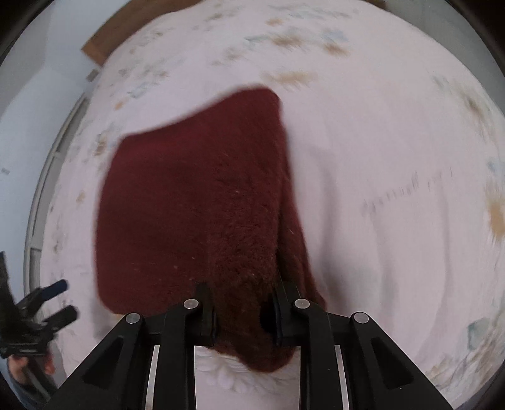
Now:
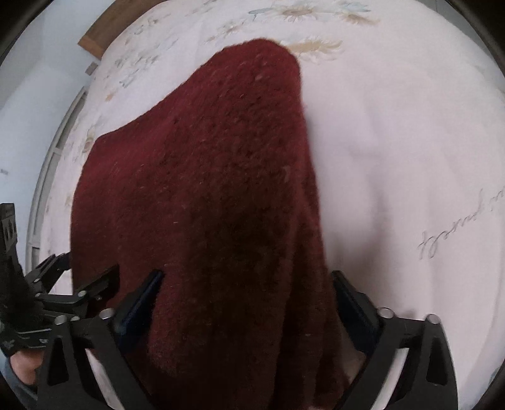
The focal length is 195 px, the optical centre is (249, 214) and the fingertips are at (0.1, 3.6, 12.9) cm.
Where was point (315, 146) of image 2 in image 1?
[291, 152]
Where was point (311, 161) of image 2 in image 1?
[287, 162]
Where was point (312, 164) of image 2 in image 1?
[288, 164]
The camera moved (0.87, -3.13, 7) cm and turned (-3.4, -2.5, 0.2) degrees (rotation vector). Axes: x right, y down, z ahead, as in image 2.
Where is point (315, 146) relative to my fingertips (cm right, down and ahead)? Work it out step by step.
Same point in image 1: (291, 152)
Lens distortion: too large to triangulate
Depth ≈ 12.0 cm
Right of the camera ≈ 4.5 cm
Down from the camera ≈ -4.6 cm
From the fingertips = (right, down, depth) - fingertips = (4.5, -4.6, 12.0) - (0.1, 3.6, 12.9) = (4.4, -8.2, -0.9) cm
Between the fingers? no
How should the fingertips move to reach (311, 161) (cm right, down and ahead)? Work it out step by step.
Same point in image 1: (287, 162)
Lens distortion: small
Corrected for the turn = (287, 162) rotated by (3.4, 2.5, -0.2) degrees = (296, 149)
Shift in x = 296 - 311 = -15 px
Pixels from centre = 296 - 249 = 47 px
Depth = (focal length × move right - pixels from centre × move ahead) / shift = (195 × 0.87 - 47 × 7) / (-15) = (169.65 - 329) / (-15) = -159.35 / (-15) = 10.6 cm
Right of the camera ≈ 3.6 cm
Down from the camera ≈ -3.1 cm
From the fingertips = (right, down, depth) - fingertips = (3.6, -3.1, 10.6) - (0.1, 3.6, 12.9) = (3.5, -6.7, -2.3) cm
Between the fingers? no
